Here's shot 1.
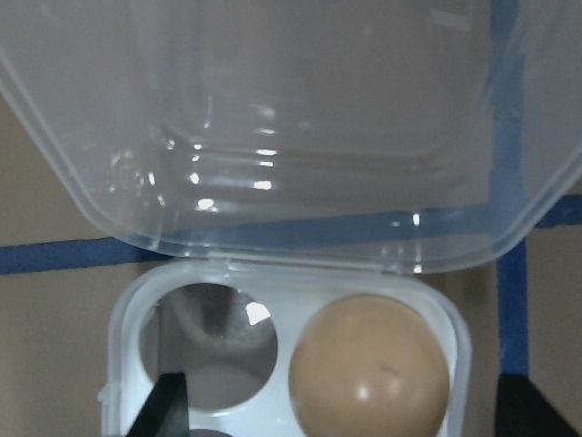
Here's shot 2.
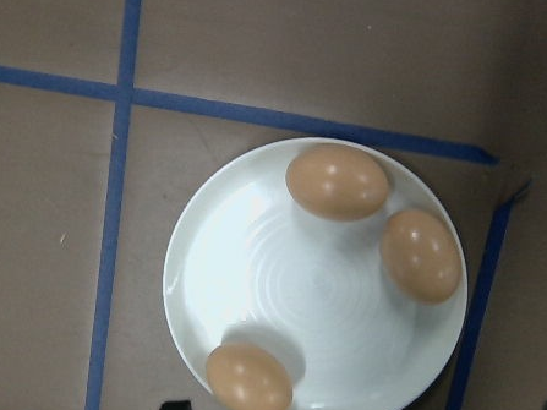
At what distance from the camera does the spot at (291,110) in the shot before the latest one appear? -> approx. 170 millimeters
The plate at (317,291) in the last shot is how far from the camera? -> approx. 352 millimeters
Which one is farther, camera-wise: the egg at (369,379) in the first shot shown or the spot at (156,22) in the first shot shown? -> the spot at (156,22) in the first shot shown
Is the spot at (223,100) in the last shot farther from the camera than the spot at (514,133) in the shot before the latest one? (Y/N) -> Y
